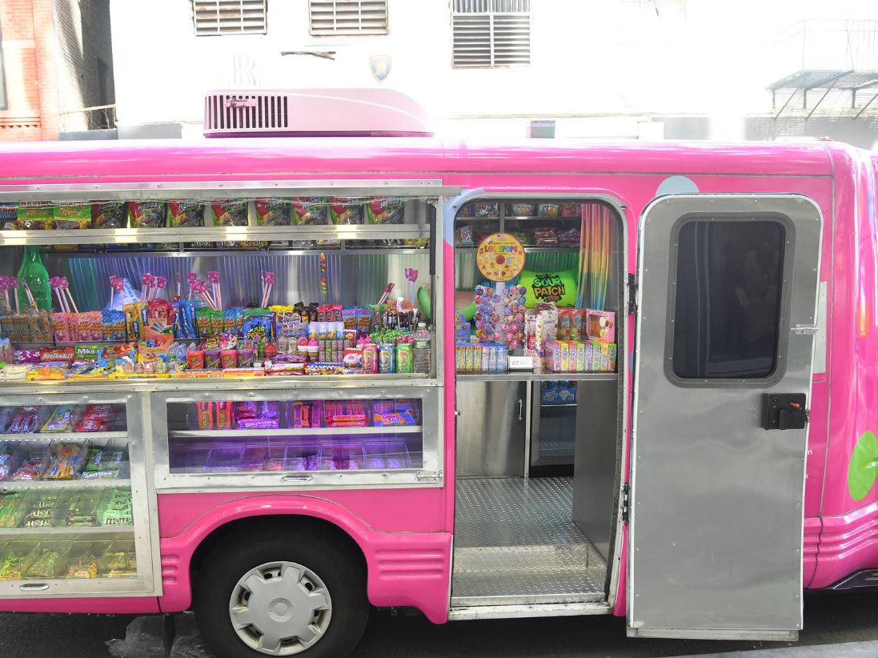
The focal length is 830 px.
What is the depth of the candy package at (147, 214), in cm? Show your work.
Opposite edges: (128, 213), (166, 213)
Real size ≈ 18.6 cm
Apparent size = 166 − 128 = 38 px
Distance from the camera = focal length × real size ÷ apparent size = 830 × 18.6 ÷ 38 = 406.3 cm
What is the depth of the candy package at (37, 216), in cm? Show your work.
Opposite edges: (16, 216), (53, 216)
Real size ≈ 18.0 cm
Apparent size = 53 − 16 = 37 px
Distance from the camera = focal length × real size ÷ apparent size = 830 × 18.0 ÷ 37 = 403.8 cm
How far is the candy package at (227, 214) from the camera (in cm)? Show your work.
Opposite edges: (211, 212), (248, 212)
Real size ≈ 17.9 cm
Apparent size = 248 − 211 = 37 px
Distance from the camera = focal length × real size ÷ apparent size = 830 × 17.9 ÷ 37 = 401.5 cm
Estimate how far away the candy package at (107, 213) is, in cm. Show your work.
Opposite edges: (92, 214), (126, 214)
Real size ≈ 16.8 cm
Apparent size = 126 − 92 = 34 px
Distance from the camera = focal length × real size ÷ apparent size = 830 × 16.8 ÷ 34 = 410.1 cm
